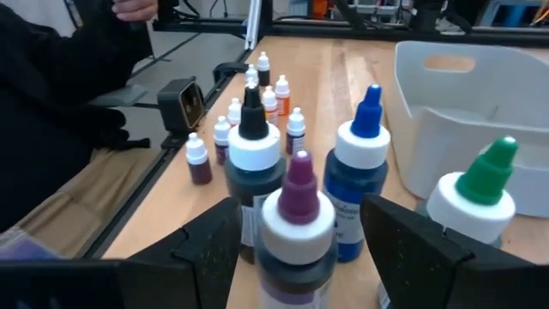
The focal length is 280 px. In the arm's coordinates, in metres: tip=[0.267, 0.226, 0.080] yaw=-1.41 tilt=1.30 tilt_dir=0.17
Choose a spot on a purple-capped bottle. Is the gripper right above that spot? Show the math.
Purple-capped bottle: at (297, 225)
Going straight down, the gripper lands at: (302, 203)
Error right in the picture ≈ -0.003 m
Error up in the picture ≈ -0.010 m
Picture right, in the arm's axes = (cos(yaw), sin(yaw)) = (cos(-1.41), sin(-1.41)) = (0.160, -0.987)
Picture up, in the arm's axes = (-sin(yaw), cos(yaw)) = (0.987, 0.160)
Move = error right * picture right + error up * picture up = -0.003 * (0.160, -0.987) + (-0.010) * (0.987, 0.160) = (-0.010, 0.001) m
Goal = tip + move = (0.267, 0.226) + (-0.010, 0.001) = (0.257, 0.227) m
Length of the move = sqrt((-0.010)^2 + 0.001^2) = 0.010 m
Lined up (within 0.02 m)? 0.010 < 0.02, so yes
